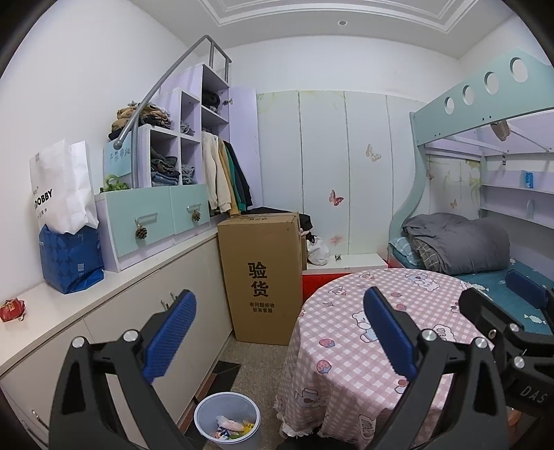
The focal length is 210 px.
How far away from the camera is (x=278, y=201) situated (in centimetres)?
181.6

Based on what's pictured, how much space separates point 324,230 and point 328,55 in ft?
5.57

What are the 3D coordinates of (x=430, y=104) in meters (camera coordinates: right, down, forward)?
(1.128, -0.937, 1.064)

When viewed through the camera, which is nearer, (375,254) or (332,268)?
(332,268)

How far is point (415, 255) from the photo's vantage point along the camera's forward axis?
1.36m

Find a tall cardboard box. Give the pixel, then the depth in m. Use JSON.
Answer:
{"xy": [263, 277], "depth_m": 1.196}

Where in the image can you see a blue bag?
(71,256)

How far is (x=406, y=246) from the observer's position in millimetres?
1492

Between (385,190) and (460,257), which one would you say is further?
(385,190)

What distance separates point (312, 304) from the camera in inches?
20.97

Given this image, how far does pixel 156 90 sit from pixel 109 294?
3.092 feet

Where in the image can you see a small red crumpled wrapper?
(12, 309)

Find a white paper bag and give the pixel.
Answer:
(59, 189)

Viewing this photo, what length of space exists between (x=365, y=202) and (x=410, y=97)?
116.4cm

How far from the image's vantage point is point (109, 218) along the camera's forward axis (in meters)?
0.57

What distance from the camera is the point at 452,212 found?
5.080ft

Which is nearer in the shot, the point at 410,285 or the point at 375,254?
the point at 410,285

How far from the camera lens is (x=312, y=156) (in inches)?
66.90

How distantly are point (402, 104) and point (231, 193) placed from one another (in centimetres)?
171.2

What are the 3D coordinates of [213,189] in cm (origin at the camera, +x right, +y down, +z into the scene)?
(-41.0, -25.6, 126.9)

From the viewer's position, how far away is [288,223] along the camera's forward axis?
1.10 metres

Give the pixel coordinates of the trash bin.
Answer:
[227,421]

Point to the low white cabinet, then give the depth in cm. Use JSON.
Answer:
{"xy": [114, 332], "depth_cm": 44.4}
